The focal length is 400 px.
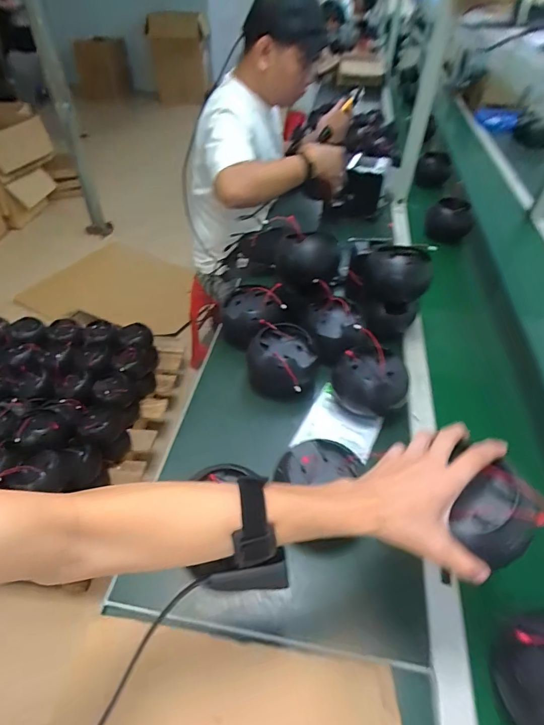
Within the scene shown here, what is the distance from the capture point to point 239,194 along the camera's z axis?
3.255 feet

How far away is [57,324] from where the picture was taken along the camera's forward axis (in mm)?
1551

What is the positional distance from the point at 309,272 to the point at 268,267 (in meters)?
0.236

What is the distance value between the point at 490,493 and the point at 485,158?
177.6 cm

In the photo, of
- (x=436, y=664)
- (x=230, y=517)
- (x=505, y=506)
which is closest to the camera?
(x=230, y=517)

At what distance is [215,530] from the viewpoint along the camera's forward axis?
31.4 cm

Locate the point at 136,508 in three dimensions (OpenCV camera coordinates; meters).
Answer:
(-0.102, 0.110, 0.299)

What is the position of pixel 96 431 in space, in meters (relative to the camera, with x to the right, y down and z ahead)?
(-0.515, 0.204, 1.169)

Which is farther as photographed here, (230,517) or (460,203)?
(460,203)

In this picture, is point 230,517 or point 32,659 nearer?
point 230,517

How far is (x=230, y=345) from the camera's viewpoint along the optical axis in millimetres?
822

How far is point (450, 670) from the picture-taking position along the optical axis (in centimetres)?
44.9

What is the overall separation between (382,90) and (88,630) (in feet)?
8.919

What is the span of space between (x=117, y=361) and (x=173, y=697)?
1095 millimetres

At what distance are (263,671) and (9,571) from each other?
1.047 feet

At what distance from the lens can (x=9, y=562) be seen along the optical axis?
0.836ft

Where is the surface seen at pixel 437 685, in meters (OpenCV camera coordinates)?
(0.183, 0.358, 0.440)

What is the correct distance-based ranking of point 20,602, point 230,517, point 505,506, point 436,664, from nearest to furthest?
1. point 230,517
2. point 505,506
3. point 436,664
4. point 20,602

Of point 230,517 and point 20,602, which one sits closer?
point 230,517

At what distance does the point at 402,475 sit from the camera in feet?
1.237

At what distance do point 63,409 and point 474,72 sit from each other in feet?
4.185

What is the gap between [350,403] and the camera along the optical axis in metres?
0.684

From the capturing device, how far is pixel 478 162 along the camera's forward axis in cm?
172.3
